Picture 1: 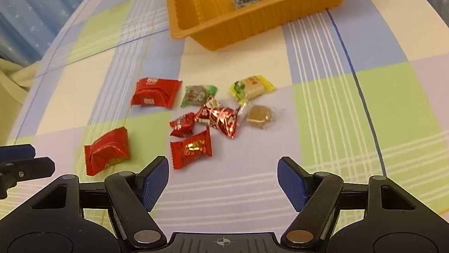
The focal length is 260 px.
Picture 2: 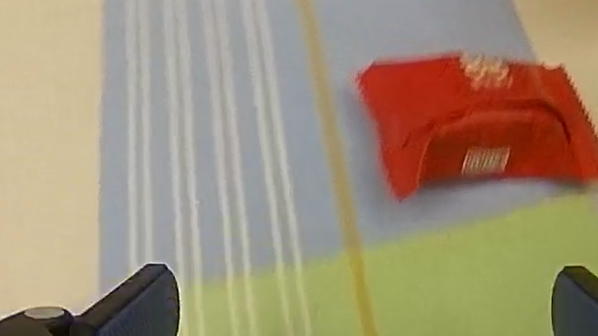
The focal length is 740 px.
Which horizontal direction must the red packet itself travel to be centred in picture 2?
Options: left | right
left

